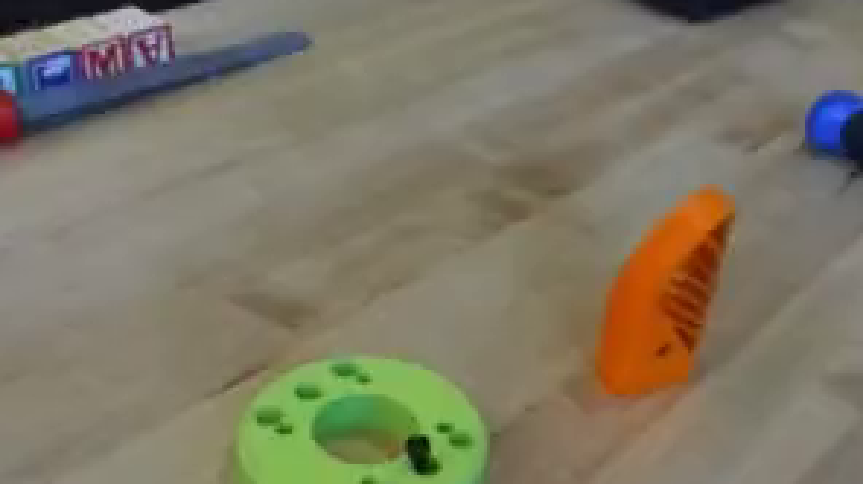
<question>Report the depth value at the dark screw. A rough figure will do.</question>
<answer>376 mm.</answer>
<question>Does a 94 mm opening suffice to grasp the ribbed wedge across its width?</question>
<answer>Yep.</answer>
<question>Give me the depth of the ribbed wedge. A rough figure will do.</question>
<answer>426 mm.</answer>
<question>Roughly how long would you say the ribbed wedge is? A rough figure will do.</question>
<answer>90 mm.</answer>
